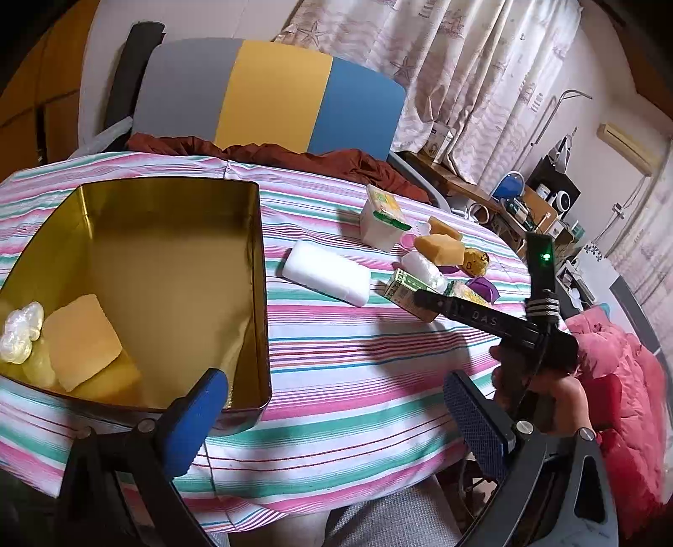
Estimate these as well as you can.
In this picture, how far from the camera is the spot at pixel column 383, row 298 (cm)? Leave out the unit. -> 31.5
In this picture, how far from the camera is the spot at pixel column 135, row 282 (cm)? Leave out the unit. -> 20.6
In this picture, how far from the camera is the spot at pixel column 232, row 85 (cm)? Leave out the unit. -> 66.6
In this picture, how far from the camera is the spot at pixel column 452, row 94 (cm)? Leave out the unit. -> 93.6
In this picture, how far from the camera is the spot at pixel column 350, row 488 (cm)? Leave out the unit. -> 16.2
